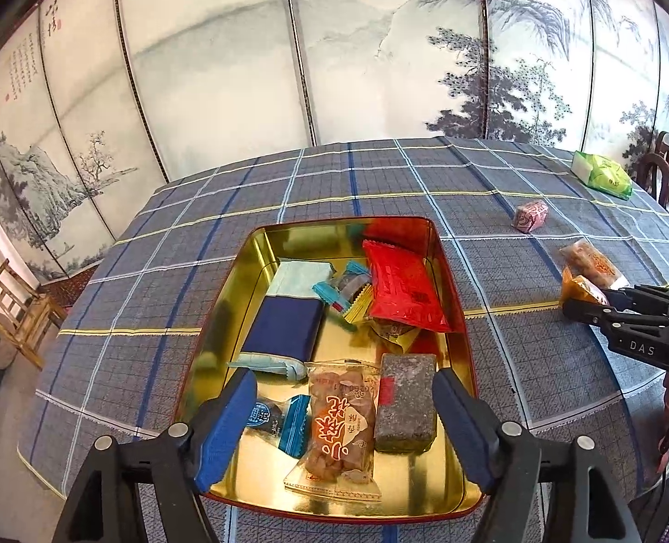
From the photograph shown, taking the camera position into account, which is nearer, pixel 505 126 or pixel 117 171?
pixel 505 126

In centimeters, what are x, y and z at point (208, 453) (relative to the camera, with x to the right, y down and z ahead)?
(-3.5, 4.9, 6.1)

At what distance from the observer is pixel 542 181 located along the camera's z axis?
0.401 meters

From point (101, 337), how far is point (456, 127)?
3.002ft

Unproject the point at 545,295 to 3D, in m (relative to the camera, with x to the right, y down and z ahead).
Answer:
(0.207, 0.019, 0.223)

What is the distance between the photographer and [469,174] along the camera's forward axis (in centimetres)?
42.5

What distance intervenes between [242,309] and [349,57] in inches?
26.89

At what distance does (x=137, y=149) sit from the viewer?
2.343 feet

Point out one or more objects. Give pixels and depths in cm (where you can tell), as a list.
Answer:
- navy pack [284,326]: 22.0 cm
- red toffee tin [453,306]: 18.7 cm
- grey bar [406,399]: 15.3 cm
- red pouch [404,290]: 20.9 cm
- clear fried-twist pack [341,421]

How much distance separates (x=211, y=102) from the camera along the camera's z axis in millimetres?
644

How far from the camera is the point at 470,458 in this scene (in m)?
0.064

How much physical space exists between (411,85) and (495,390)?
0.745m

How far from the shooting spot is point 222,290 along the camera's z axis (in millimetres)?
215

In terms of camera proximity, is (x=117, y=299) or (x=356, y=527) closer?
(x=356, y=527)

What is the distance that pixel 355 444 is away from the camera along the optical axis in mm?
142

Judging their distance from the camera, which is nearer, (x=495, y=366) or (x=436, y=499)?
(x=436, y=499)

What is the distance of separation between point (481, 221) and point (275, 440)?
0.328 meters

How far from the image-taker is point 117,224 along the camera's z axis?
949 mm
